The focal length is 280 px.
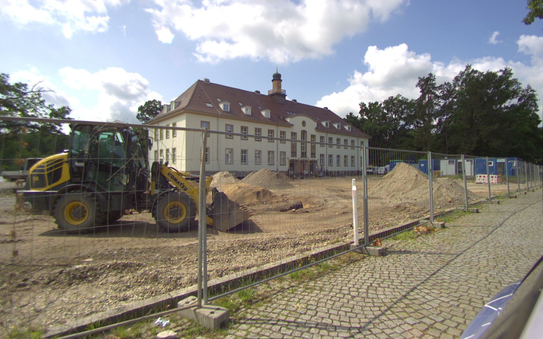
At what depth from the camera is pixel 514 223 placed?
7.53 meters

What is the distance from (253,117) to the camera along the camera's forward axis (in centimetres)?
4708

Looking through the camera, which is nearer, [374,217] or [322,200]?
[374,217]

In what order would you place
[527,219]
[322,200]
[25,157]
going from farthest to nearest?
[322,200]
[527,219]
[25,157]

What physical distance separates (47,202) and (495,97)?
7115cm

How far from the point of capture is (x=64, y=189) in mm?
6515

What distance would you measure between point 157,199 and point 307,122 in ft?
170

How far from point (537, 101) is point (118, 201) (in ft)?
264

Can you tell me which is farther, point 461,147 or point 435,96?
point 435,96

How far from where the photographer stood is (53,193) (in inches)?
249

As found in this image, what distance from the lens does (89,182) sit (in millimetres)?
6510

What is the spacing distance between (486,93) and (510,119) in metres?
8.64

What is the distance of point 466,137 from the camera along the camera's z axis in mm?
58684

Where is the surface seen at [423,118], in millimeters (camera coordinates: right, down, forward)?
(38233, -11225, 68864)

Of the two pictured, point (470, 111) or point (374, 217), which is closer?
point (374, 217)

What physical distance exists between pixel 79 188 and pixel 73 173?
17.7 inches

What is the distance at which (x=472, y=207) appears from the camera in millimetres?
9857

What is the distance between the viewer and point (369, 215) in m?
10.0

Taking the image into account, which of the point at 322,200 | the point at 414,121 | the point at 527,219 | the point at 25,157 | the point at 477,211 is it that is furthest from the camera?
the point at 414,121

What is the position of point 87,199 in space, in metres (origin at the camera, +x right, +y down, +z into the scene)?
(-4.09, 0.73, 6.37)

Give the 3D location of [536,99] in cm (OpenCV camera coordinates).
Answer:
(5506, -1320, 5746)

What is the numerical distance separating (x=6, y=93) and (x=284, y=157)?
166 ft

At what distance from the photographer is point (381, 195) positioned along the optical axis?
61.2ft
